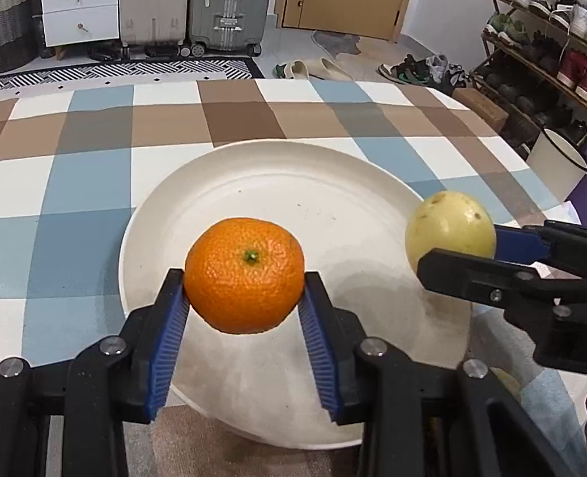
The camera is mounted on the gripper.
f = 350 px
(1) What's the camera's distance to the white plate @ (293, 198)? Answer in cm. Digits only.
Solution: 24.0
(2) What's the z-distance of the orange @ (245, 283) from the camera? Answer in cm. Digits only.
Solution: 10.2
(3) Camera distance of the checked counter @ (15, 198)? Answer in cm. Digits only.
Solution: 18.7
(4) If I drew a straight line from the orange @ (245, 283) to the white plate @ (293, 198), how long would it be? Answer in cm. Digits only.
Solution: 14.4
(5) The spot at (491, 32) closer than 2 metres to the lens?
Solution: yes
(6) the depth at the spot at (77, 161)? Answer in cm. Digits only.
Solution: 22.4
